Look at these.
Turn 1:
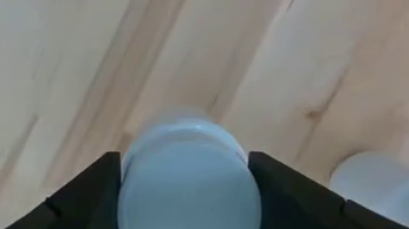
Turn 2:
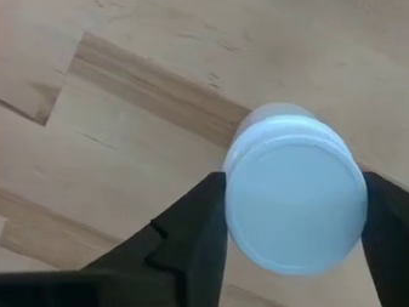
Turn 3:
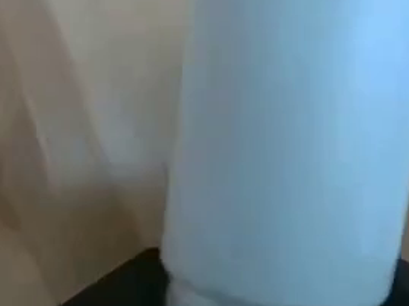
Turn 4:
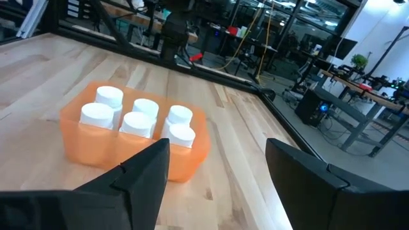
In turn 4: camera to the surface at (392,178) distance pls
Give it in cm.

259.1 centimetres.

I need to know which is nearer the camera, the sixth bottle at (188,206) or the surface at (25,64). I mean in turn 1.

The sixth bottle at (188,206).

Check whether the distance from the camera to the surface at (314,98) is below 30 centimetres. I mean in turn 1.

Yes.

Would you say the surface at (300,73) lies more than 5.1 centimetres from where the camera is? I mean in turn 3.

Yes.

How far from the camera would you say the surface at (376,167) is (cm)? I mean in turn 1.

18.9 centimetres.

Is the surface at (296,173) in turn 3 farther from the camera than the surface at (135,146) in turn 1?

No.

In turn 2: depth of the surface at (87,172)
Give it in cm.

17.6 centimetres.

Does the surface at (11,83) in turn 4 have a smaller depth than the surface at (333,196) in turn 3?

No.

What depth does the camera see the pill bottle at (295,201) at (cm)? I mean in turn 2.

9.3 centimetres.

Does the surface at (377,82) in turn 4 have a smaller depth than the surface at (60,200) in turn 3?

No.

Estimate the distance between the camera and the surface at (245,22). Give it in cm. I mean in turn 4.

367.8 centimetres.

